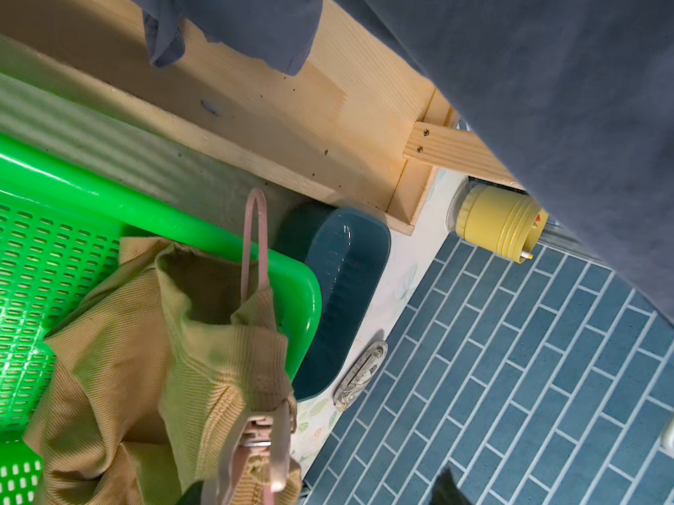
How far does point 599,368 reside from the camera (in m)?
0.635

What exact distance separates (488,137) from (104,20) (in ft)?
0.784

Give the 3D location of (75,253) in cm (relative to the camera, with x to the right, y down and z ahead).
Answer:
(-19.3, 0.2, 24.5)

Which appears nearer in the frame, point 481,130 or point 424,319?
point 481,130

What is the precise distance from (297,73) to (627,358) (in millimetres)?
711

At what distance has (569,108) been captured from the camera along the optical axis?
10.0 centimetres

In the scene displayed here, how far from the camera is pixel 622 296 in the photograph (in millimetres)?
666

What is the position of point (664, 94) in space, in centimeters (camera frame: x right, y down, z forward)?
(7.5, -3.3, 8.7)

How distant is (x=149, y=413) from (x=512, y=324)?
2.278ft

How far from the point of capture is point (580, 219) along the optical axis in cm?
11.1

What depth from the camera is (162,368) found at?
264mm

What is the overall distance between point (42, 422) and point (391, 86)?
46.8 centimetres

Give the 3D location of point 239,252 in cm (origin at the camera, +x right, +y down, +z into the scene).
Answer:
(-7.2, 0.2, 24.9)

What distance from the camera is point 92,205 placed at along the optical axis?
0.175 meters

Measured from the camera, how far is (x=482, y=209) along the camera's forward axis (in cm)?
68.5

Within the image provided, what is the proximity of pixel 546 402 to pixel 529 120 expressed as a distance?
2.321 feet

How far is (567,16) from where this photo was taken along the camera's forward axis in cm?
9.5

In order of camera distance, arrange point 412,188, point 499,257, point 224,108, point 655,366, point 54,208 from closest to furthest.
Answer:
point 54,208 < point 224,108 < point 412,188 < point 655,366 < point 499,257

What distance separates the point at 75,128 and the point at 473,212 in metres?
0.641

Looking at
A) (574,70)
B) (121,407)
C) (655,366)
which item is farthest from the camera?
(655,366)

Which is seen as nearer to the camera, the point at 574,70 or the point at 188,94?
the point at 574,70

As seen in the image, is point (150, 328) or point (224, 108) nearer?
point (150, 328)

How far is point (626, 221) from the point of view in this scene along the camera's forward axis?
10.1 cm
